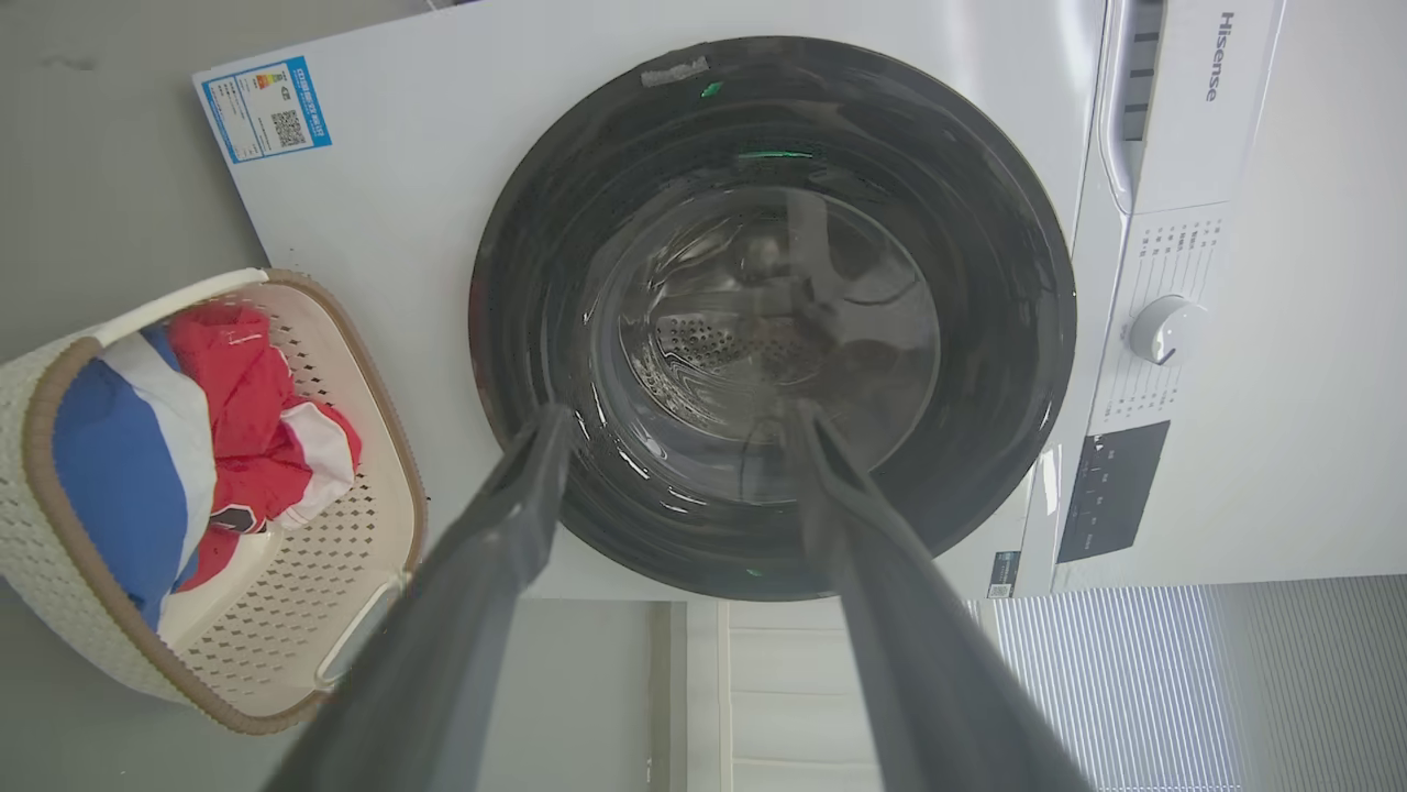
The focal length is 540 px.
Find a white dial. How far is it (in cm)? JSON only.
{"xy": [1165, 333], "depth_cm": 42.1}
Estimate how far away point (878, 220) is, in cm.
41.7
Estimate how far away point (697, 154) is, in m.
0.394
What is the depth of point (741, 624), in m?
1.906
